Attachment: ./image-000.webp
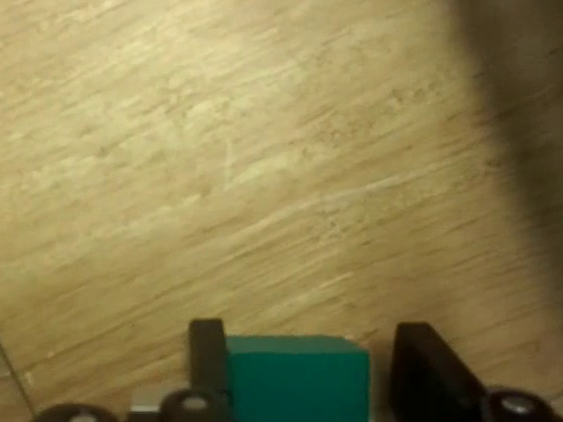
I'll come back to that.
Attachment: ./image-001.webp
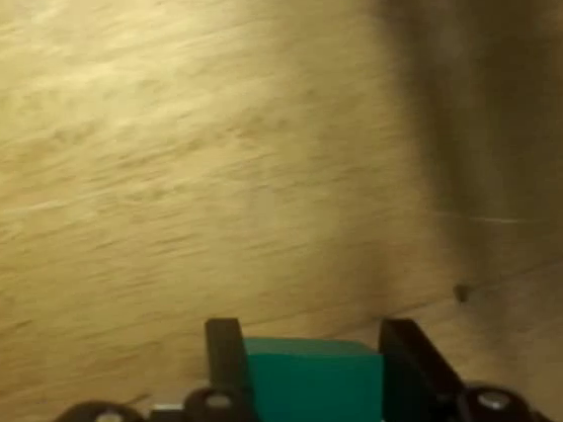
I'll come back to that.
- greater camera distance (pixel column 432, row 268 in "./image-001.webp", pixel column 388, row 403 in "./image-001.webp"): pixel column 432, row 268 in "./image-001.webp"
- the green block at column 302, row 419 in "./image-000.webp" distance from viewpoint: 0.161 meters
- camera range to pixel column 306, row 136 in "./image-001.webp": 0.241 meters
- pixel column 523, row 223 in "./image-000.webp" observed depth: 0.197 meters
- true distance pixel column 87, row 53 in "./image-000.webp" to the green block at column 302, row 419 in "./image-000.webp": 0.099 meters
